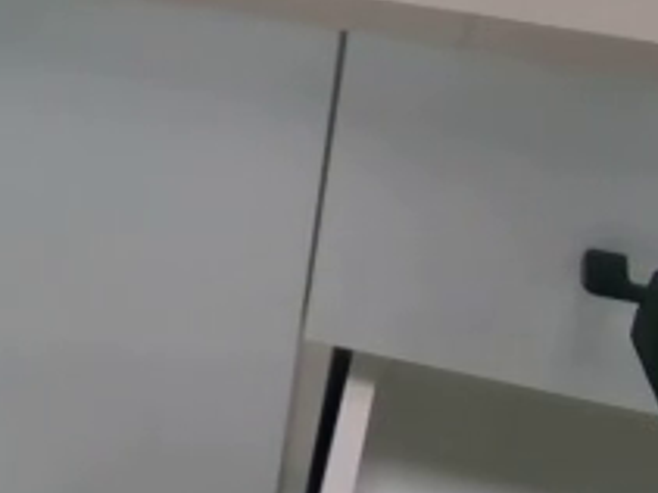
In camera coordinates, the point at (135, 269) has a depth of 62.2 cm.
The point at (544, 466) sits 81.2 cm from the camera.
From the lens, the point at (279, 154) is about 54.4 cm away.
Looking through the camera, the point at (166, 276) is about 62.3 cm away.
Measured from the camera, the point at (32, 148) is 56.4 cm away.
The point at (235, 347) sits 66.1 cm from the camera.
